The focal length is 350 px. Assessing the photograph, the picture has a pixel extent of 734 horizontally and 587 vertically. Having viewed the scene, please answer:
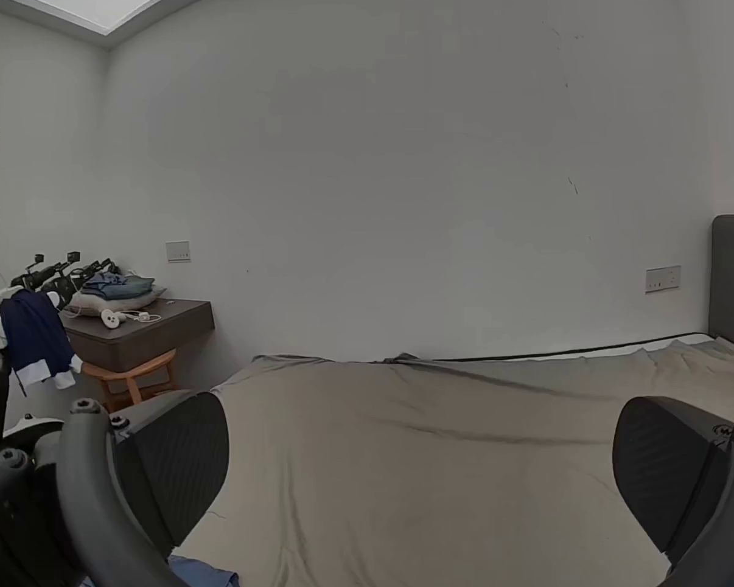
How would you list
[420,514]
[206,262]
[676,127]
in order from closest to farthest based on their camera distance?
1. [420,514]
2. [676,127]
3. [206,262]

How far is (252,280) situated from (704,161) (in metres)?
2.038

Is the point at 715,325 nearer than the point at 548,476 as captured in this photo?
No

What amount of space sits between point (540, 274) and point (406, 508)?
94.7 cm

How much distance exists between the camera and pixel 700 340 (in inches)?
37.67

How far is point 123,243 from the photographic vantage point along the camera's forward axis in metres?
1.764

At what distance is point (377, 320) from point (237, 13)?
5.315ft

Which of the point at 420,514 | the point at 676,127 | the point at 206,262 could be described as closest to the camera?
the point at 420,514

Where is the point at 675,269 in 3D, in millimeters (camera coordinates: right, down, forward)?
(1226, -41, 1015)

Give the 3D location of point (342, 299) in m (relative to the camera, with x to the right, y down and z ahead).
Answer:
(-0.099, 0.026, 1.433)

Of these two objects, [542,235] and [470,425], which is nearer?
[470,425]

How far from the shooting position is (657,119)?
0.888 meters

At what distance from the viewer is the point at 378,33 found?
1.115 meters

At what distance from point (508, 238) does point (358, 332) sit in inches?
28.07

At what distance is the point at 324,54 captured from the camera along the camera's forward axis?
3.924ft

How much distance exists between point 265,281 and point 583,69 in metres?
1.599

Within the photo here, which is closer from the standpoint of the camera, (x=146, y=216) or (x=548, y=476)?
(x=548, y=476)

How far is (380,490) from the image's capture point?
710 millimetres

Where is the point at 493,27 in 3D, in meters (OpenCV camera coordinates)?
(0.460, -1.015, 0.986)

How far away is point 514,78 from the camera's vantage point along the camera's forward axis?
1.025 m

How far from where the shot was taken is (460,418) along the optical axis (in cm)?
94.6

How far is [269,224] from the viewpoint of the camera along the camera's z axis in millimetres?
1443

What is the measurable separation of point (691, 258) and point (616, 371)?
2.018 ft
